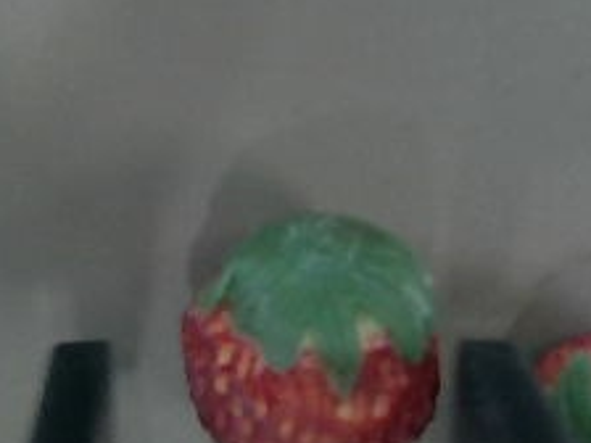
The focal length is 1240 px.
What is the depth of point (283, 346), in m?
0.139
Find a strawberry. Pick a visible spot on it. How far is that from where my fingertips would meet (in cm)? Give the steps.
Where the fingertips would meet: at (289, 417), depth ≈ 15.9 cm
Strawberry: at (312, 346), depth ≈ 13.8 cm
Ahead = object depth - fingertip depth = 13.8 - 15.9 = -2.1 cm
Right of the fingertips ≈ 0.1 cm
Down from the fingertips ≈ -1.3 cm
Straight-line distance = sqrt(ahead^2 + right^2 + down^2) = sqrt((-2.1)^2 + 0.1^2 + (-1.3)^2) = 2.5 cm
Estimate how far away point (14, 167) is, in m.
0.150
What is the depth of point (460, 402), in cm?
16.6
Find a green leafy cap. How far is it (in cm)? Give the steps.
Pixel: (323, 280)
Edge pixels: (274, 365), (389, 234)
Apparent span = sqrt((389 - 274)^2 + (365 - 234)^2) = 174 px
Physical span ≈ 2.1 cm
Distance from the camera = focal length * physical span / apparent span = 1240 * 2.1 / 174 = 15.0 cm
